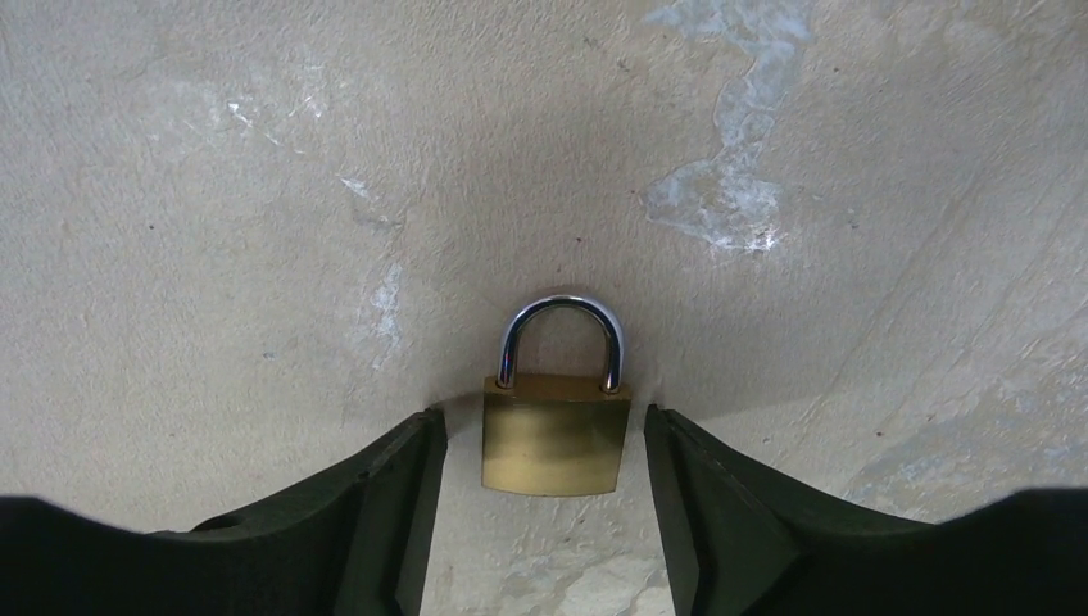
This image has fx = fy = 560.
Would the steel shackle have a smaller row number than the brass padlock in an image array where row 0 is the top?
yes

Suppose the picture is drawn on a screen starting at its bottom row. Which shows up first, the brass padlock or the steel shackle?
the brass padlock

